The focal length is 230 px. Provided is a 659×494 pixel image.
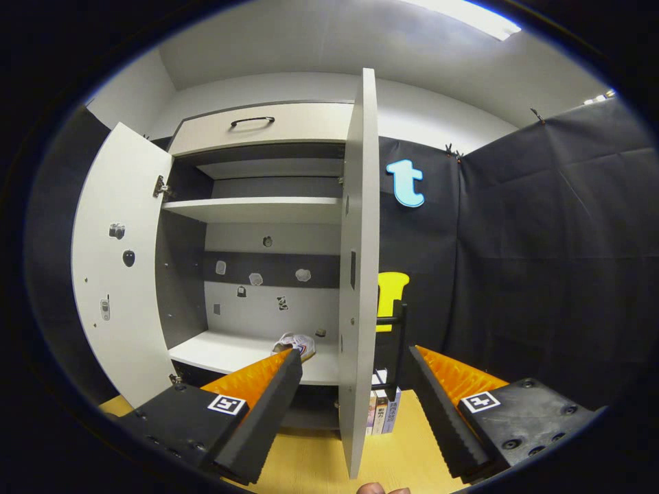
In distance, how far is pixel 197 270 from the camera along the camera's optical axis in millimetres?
663

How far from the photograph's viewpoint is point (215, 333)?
66.1 cm

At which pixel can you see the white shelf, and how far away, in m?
(221, 350), 0.527 m

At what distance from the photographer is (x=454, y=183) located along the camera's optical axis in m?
1.061

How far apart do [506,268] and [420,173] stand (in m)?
0.684

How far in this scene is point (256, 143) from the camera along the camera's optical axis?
0.451 metres

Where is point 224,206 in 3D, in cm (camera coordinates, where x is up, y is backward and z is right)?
(11.0, -47.7, -25.3)

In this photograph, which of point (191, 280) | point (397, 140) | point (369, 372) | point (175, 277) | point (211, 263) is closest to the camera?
point (369, 372)

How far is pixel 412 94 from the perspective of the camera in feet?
3.999

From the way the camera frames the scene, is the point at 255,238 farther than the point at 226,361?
Yes

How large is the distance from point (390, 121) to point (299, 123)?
975 millimetres

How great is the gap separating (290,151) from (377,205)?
417 millimetres

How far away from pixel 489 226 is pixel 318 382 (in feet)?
3.242

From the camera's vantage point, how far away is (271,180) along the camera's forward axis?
2.389 feet

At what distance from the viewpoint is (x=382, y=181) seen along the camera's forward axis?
1.013m

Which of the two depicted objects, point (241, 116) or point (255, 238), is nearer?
point (241, 116)

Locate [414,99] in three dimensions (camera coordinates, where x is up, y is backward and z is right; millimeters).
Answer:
(1259, -1205, 592)

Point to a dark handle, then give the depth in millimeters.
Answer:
[255, 119], 447 millimeters

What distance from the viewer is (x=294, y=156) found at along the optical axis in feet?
1.760
